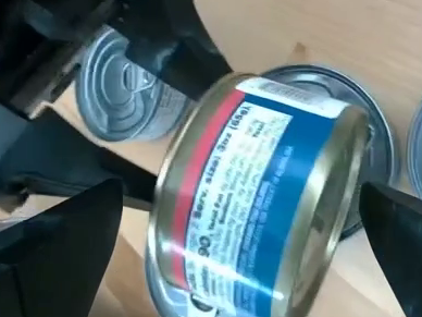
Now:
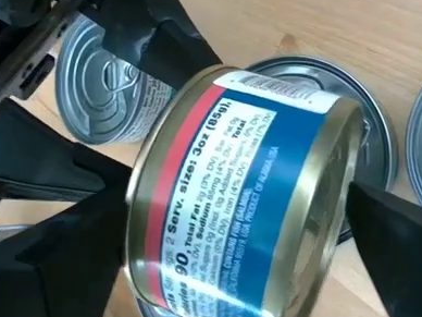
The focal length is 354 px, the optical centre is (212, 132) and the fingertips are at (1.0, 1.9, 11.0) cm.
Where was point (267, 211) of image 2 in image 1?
[281, 202]
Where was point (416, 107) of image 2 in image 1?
[417, 115]
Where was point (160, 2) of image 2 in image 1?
[182, 20]
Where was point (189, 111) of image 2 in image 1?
[214, 113]
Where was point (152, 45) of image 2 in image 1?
[173, 57]
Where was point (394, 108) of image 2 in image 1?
[397, 115]
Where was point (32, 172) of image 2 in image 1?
[65, 173]
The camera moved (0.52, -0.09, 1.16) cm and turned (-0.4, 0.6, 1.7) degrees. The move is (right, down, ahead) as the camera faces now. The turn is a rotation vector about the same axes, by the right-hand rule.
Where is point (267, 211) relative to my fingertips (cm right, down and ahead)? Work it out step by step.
Match in image 1: (281, 202)
Lens distortion: small
Without the rotation = (281, 202) rotated by (0.4, -0.6, -1.7) degrees = (279, 197)
Shift in y = 197 - 211 = -14 px
Pixels from centre = 197 - 132 = 65 px
Depth = (focal length * move down - pixels from centre * move ahead) / shift = (354 * (-0.09) - 65 * 1.16) / (-14) = (-31.86 - 75.4) / (-14) = -107.26 / (-14) = 7.7 cm
Right of the camera = (x - centre x) * depth / focal length = (267 - 212) * 7.7 / 354 = 1.2 cm
Down from the camera = (y - centre y) * depth / focal length = (211 - 132) * 7.7 / 354 = 1.7 cm
Offset = (right, down, depth) - fingertips = (1.2, 1.7, 7.7) - (1.0, 1.9, 11.0) = (0.2, -0.2, -3.3) cm
Between the fingers? maybe
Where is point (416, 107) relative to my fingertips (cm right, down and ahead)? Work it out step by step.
Match in image 1: (417, 115)
Lens distortion: small
Without the rotation = (417, 115) rotated by (0.4, -0.6, -1.7) degrees = (412, 107)
Shift in x = 412 - 416 = -4 px, too small to triangulate
Estimated depth: about 12.1 cm
Right of the camera = (x - centre x) * depth / focal length = (416 - 212) * 12.1 / 354 = 7.0 cm
Down from the camera = (y - centre y) * depth / focal length = (107 - 132) * 12.1 / 354 = -0.9 cm
Offset = (right, down, depth) - fingertips = (7.0, -0.9, 12.1) - (1.0, 1.9, 11.0) = (6.0, -2.8, 1.1) cm
Between the fingers? no
